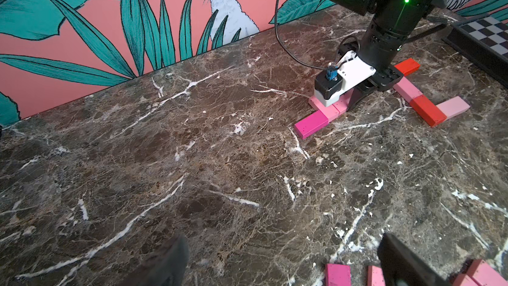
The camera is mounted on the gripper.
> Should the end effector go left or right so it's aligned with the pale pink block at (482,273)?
right
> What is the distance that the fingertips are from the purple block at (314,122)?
29.9 cm
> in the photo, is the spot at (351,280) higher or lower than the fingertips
lower
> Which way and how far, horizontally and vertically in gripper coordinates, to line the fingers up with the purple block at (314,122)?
right: 6.1 cm, down: 7.4 cm
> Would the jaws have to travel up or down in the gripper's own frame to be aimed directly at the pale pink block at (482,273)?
down
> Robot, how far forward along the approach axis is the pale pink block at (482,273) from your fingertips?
8.9 cm
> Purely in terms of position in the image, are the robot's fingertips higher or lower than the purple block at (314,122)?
lower
